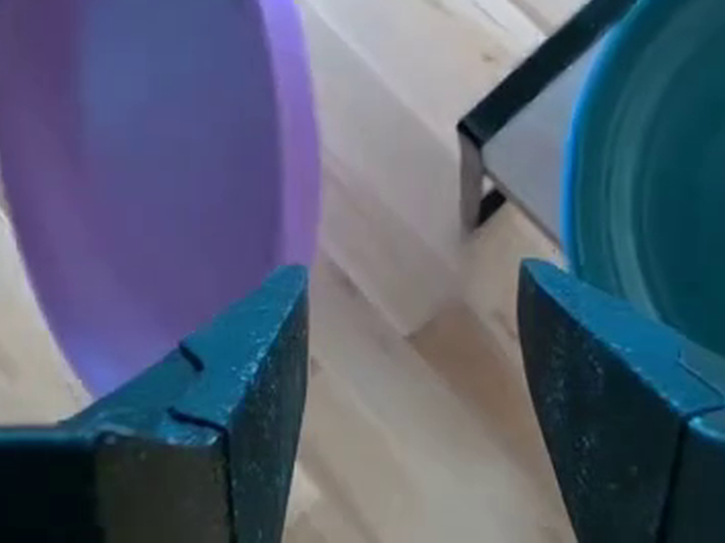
Tell me the up/down offset of the purple plate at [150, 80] relative to the end effector's line of sight in the wrist image.
up 9 millimeters
Distance from the jaw tips to the purple plate along the approach axis?
117 millimeters
Side offset from my fingertips to the purple plate?
left 78 millimeters
